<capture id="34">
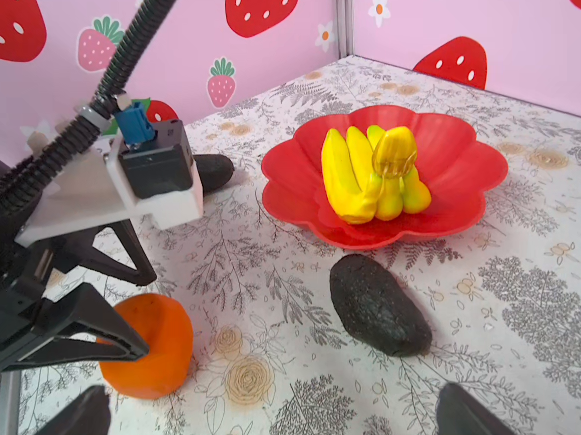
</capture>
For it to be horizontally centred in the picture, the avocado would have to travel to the left.
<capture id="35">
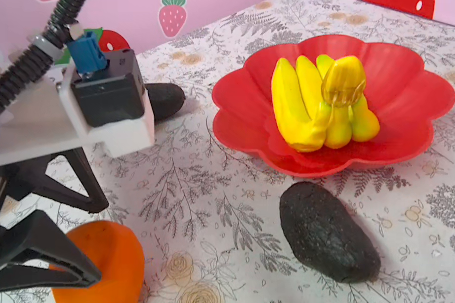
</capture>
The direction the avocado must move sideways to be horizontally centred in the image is left.
